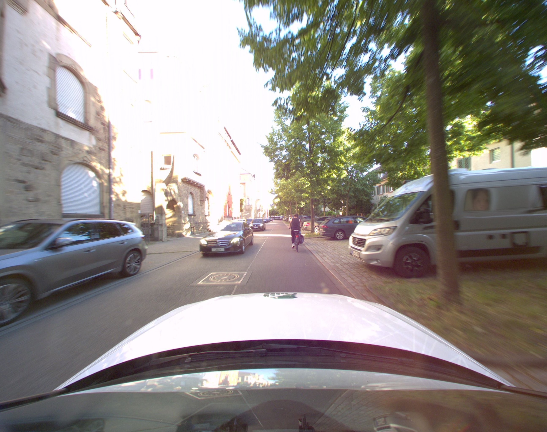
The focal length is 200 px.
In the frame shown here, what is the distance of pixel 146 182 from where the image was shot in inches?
669

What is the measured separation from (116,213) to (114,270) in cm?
650

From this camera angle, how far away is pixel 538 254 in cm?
473

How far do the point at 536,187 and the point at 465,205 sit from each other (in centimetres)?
175

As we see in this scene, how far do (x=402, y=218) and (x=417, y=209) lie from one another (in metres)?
2.00

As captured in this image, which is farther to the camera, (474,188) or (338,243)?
(338,243)

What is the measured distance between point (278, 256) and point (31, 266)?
622 cm

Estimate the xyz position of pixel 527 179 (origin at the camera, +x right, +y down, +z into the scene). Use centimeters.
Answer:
(585, -81, 479)

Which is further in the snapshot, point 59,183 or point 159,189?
point 159,189

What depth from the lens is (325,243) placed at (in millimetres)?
11076

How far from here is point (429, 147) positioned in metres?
2.95

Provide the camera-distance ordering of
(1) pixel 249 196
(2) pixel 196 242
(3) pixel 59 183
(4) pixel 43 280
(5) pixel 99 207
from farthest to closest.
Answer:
(1) pixel 249 196 > (2) pixel 196 242 > (5) pixel 99 207 > (3) pixel 59 183 > (4) pixel 43 280

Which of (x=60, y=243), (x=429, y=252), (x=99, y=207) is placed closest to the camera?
(x=60, y=243)

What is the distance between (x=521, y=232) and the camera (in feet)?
15.3

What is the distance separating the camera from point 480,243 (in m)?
4.68

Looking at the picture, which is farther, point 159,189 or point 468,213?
point 159,189

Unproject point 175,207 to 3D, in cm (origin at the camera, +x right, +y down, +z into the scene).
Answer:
(-835, -61, 1674)

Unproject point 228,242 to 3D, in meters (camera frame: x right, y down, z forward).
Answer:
(-2.09, 1.17, 8.77)

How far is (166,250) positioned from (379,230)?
9787 millimetres

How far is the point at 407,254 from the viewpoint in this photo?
184 inches

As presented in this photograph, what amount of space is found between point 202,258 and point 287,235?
1010cm

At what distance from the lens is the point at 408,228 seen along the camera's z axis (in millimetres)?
4710

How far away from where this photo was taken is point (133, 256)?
5.83 metres
